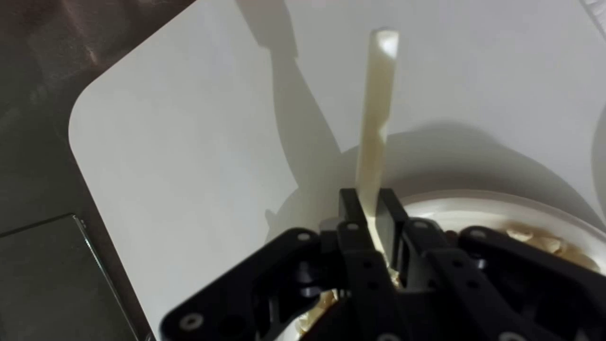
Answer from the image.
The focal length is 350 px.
the surface at (461, 267) distance to camera (centimetres) = 9.7
further back: the pale spoon near (376, 108) or the surface at (138, 55) = surface at (138, 55)
d(the surface at (576, 170), the pale spoon near (376, 108)) (centimetres) = 14.3
the surface at (413, 204) camera distance (centimetres) = 20.2
distance between the surface at (138, 55) and the surface at (271, 114) (centimetres) = 13.2
